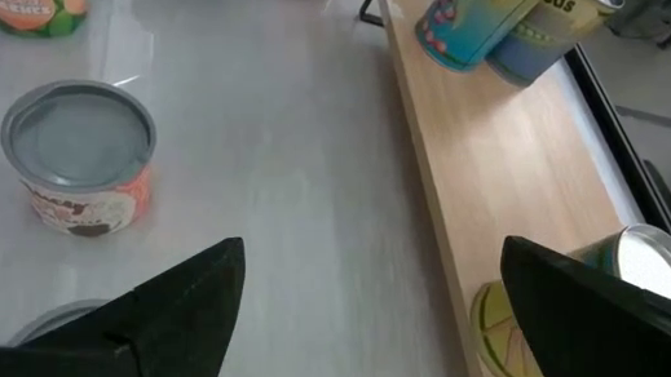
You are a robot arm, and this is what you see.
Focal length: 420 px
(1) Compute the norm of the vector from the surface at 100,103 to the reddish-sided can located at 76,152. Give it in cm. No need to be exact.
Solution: 3
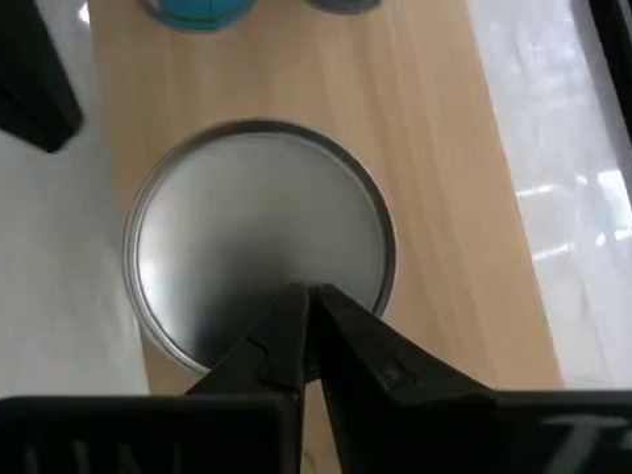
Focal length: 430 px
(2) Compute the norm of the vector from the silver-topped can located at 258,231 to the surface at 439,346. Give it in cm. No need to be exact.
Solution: 14
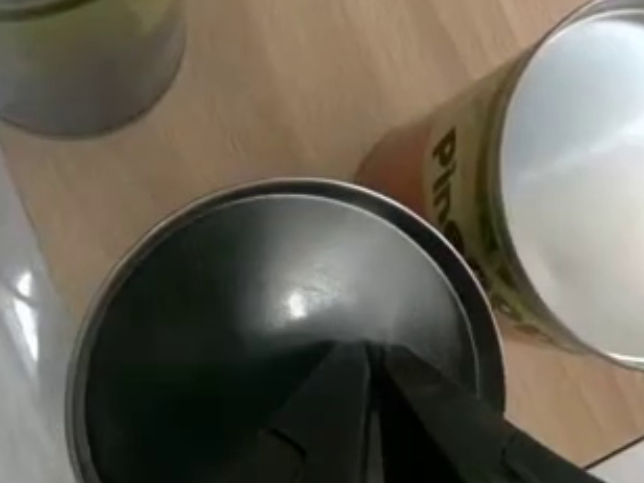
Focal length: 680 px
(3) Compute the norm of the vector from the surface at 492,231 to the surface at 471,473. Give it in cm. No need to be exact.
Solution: 6
